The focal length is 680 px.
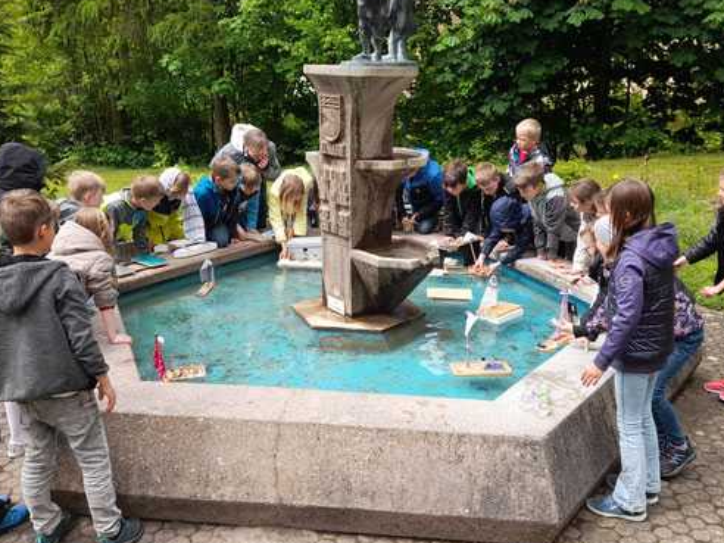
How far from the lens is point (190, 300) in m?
6.79

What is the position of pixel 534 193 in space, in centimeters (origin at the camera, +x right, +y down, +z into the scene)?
(170, -76, 660)

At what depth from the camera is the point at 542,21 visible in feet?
43.8

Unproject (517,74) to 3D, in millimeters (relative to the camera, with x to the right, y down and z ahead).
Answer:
(3378, -4285, 14663)

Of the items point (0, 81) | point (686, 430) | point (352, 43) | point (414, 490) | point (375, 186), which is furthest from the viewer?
point (352, 43)

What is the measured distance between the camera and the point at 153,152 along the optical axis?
2111cm

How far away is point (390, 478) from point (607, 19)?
45.1ft

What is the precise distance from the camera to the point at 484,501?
3.59 meters

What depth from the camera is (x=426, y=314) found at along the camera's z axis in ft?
20.7

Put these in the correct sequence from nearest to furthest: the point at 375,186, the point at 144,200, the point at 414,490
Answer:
the point at 414,490, the point at 375,186, the point at 144,200

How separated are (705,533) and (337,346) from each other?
3.01m

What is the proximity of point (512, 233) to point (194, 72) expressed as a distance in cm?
1283

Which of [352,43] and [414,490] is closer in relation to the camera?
[414,490]

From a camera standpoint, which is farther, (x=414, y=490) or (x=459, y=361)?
(x=459, y=361)

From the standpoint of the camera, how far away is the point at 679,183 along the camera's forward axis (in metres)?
11.0

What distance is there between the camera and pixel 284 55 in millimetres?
17782

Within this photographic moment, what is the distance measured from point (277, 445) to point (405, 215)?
523cm

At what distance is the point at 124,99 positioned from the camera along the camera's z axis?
19.9 meters

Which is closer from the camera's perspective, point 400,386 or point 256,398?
point 256,398

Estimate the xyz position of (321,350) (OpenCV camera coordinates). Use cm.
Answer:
(-33, 65, 560)

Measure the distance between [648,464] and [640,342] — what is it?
85 cm

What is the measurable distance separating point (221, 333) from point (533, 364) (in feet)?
8.70

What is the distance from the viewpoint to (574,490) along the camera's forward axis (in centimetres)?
372
